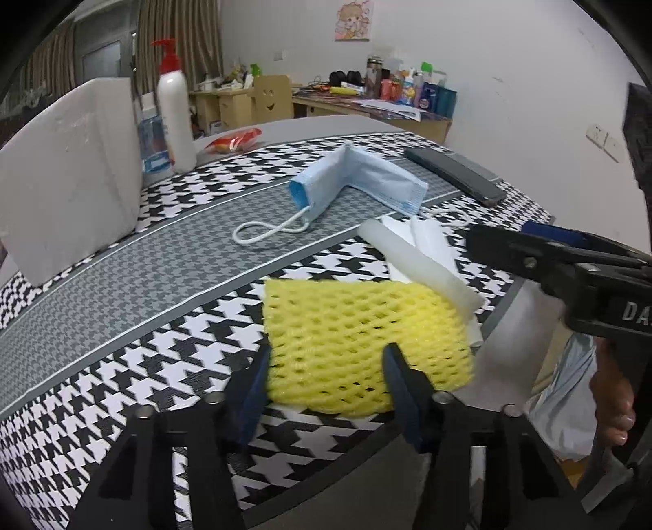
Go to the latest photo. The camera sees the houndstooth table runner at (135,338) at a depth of 12.2 cm.
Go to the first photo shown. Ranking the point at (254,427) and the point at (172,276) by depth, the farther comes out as the point at (172,276).
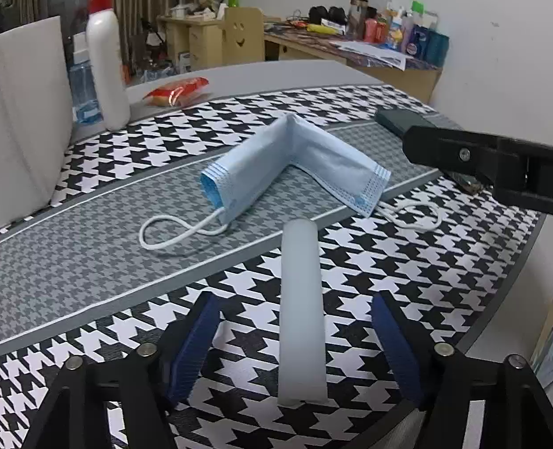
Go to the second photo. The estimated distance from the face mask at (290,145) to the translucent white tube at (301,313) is 12.8 cm.
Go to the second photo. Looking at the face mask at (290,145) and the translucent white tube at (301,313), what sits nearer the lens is the translucent white tube.
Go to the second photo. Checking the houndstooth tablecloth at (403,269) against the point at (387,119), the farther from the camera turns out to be the point at (387,119).
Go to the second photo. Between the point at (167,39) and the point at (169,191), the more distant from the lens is the point at (167,39).
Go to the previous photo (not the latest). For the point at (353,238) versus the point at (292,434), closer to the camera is the point at (292,434).
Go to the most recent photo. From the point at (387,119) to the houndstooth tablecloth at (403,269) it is 21.1 cm.
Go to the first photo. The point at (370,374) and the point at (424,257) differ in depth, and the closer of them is the point at (370,374).
